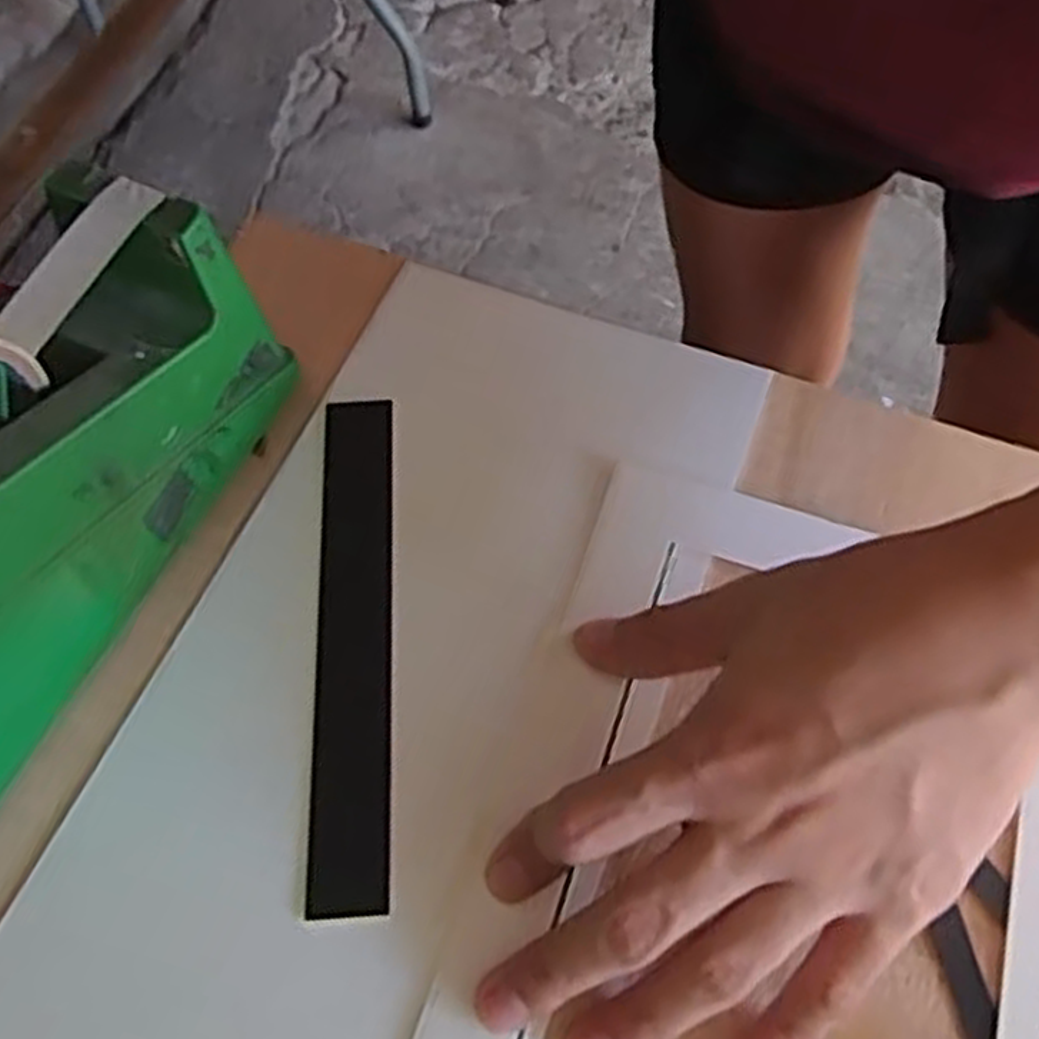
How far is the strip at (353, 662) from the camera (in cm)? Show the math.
Opposite edges: (359, 402), (346, 919)
True size ≈ 16.9 cm
Size in pixels = sqrt((359 - 346)^2 + (919 - 402)^2) = 517 px
Focal length ≈ 1060 px
Distance from the camera = focal length * true size / size in pixels = 1060 * 16.9 / 517 = 34.6 cm
